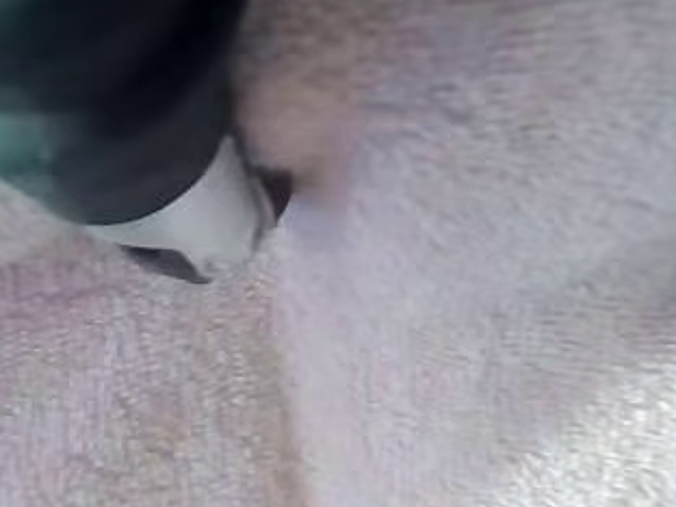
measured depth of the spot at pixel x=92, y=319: 10.3 centimetres.
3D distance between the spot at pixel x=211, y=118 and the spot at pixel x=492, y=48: 3.8 centimetres.
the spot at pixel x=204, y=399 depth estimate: 11.0 centimetres.
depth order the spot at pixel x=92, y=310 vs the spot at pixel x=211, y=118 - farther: The spot at pixel x=92, y=310.
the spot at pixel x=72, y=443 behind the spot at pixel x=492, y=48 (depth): 2.3 centimetres.
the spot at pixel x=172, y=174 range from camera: 7.4 centimetres.
